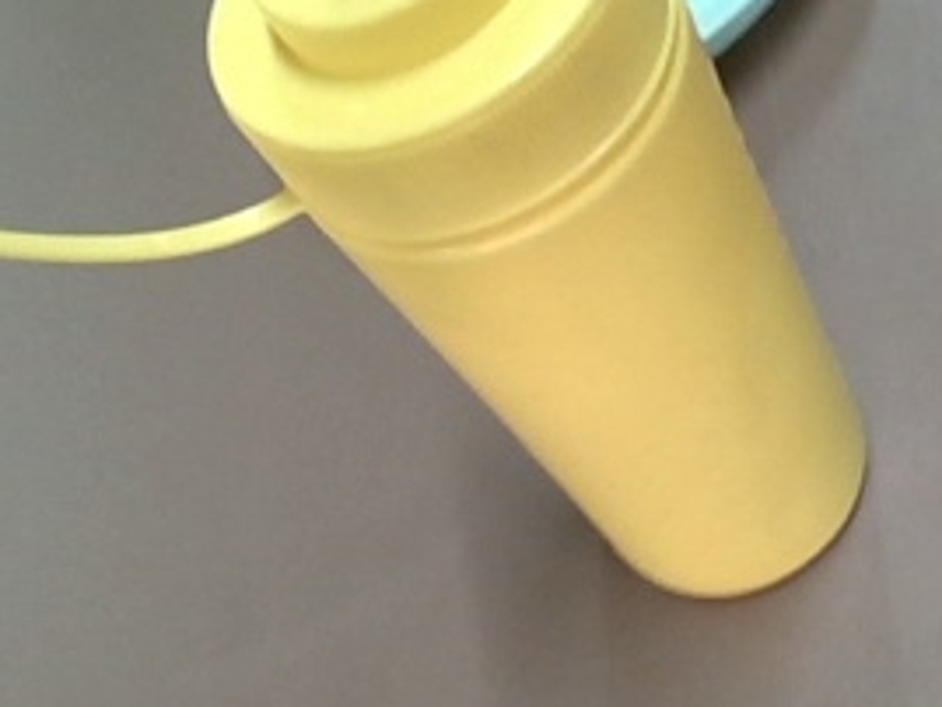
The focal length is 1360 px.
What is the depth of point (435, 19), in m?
0.16
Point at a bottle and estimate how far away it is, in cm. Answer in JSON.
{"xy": [460, 57], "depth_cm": 16.6}
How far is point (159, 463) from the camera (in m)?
0.37
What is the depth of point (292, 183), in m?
0.18
